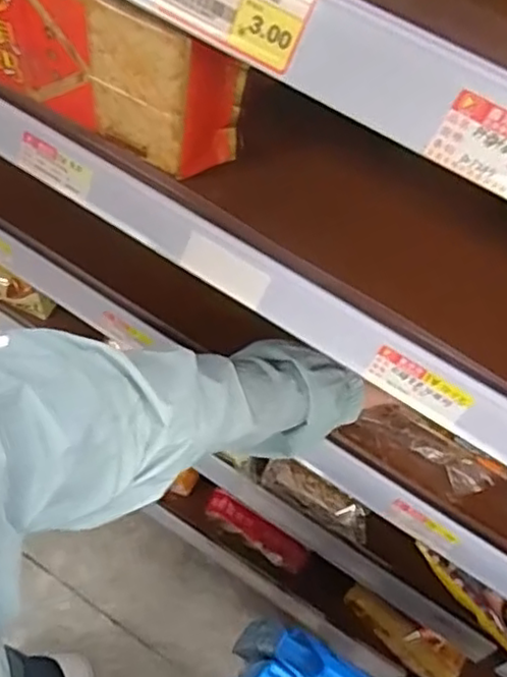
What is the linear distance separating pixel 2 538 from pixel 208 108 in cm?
27.1

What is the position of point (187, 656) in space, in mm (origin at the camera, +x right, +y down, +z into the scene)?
(-128, 577, 1263)

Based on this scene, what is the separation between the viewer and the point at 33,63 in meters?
0.427

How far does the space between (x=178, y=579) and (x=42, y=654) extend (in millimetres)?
276

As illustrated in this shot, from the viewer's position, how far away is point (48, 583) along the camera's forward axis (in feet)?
4.278

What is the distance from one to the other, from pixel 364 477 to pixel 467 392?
22.7 centimetres

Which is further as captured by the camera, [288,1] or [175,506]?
[175,506]

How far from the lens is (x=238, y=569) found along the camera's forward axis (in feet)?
3.968

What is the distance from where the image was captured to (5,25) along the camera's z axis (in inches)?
15.93

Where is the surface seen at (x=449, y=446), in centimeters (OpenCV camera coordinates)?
(16.8, 9.2, 61.2)

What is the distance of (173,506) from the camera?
3.875 ft

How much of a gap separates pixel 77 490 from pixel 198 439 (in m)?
0.085

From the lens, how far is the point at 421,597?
2.921 ft

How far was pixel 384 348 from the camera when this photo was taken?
0.437 metres

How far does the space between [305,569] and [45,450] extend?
922 mm

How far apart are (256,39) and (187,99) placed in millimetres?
121

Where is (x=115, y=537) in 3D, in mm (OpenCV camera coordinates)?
(-282, 392, 1346)

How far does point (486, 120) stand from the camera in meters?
0.260

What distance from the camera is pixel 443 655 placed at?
3.687 ft
